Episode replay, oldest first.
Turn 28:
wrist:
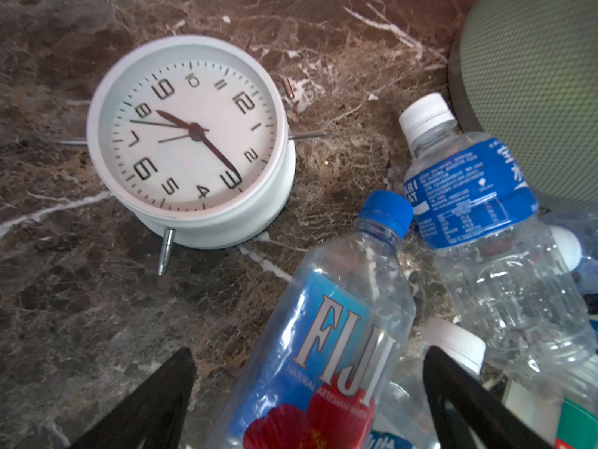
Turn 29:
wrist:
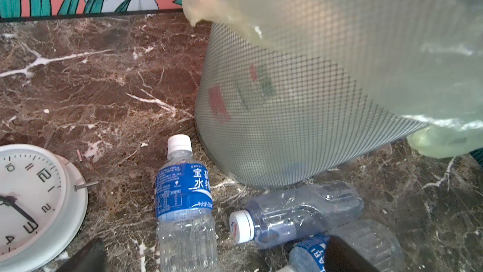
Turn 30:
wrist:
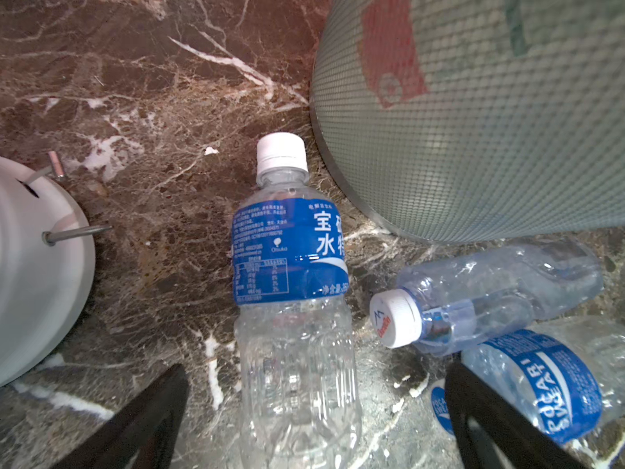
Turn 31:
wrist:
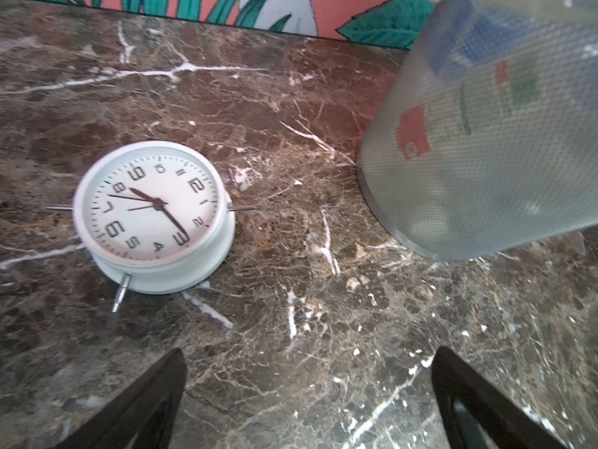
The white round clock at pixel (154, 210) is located 165 millimetres from the end effector's fingertips.
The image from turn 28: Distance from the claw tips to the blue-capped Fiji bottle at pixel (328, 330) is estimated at 17 millimetres.
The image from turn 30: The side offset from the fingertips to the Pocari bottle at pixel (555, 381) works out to 144 millimetres right.
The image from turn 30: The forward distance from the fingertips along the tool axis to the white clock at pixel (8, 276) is 24 millimetres.
